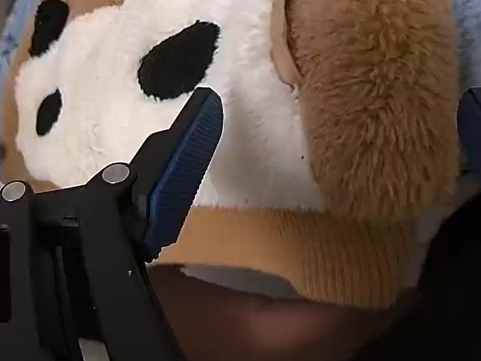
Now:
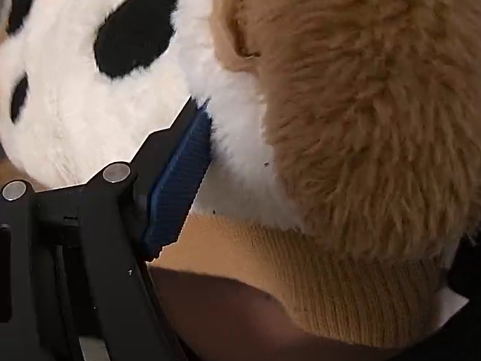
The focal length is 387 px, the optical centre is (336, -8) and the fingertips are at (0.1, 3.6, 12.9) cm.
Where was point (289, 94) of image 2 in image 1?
[324, 106]
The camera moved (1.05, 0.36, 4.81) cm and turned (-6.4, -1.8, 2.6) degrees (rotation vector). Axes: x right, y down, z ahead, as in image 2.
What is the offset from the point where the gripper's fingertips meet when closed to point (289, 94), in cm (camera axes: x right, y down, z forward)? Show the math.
Match in image 1: (324, 106)
Lens distortion: small
Without the rotation = (324, 106) rotated by (6.4, 1.8, -2.6) degrees = (340, 60)
Disparity in x = 340 - 289 = 51 px
Pixels from centre = 340 - 336 = 4 px
Depth = (focal length * move right - pixels from centre * move ahead) / disparity = (387 * 1.05 - 4 * 4.81) / 51 = (406.35 - 19.24) / 51 = 387.11 / 51 = 7.6 cm
Right of the camera = (x - centre x) * depth / focal length = (289 - 336) * 7.6 / 387 = -0.9 cm
Down from the camera = (y - centre y) * depth / focal length = (94 - (-8)) * 7.6 / 387 = 2.0 cm
Offset = (right, down, depth) - fingertips = (-0.9, 2.0, 7.6) - (0.1, 3.6, 12.9) = (-1.0, -1.6, -5.3) cm
Between the fingers? no
